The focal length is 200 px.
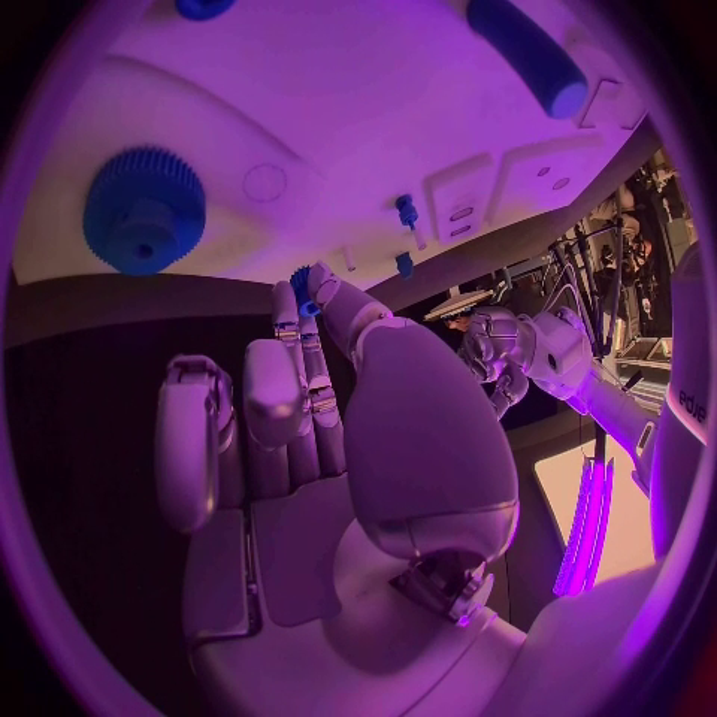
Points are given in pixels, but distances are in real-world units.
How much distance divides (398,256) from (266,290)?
0.158 m

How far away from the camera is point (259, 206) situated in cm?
9.4

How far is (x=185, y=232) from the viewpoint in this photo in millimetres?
66

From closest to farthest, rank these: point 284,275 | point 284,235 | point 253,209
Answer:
point 253,209 → point 284,235 → point 284,275

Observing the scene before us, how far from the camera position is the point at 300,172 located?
8.5 cm

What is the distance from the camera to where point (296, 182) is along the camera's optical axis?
0.295ft

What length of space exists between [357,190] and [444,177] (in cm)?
6.1

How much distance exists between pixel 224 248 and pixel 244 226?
22 mm

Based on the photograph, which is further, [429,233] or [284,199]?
[429,233]

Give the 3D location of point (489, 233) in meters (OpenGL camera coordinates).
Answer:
(0.202, 0.147, -0.238)

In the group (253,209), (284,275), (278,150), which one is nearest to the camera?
(278,150)

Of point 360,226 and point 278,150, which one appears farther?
point 360,226

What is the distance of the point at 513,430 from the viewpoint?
2281 mm

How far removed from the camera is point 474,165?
98mm

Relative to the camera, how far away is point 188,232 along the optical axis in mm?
67

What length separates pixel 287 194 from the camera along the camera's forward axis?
0.314ft

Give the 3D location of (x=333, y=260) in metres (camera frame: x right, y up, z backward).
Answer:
(-0.019, 0.078, -0.194)

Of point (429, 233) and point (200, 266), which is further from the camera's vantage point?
point (429, 233)

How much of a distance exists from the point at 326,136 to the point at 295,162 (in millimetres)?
18

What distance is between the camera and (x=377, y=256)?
0.718 ft

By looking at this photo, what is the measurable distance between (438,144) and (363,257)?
13.2 centimetres

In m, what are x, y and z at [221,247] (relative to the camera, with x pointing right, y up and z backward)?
(-0.086, 0.058, -0.109)

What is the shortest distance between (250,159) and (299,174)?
1.06 inches
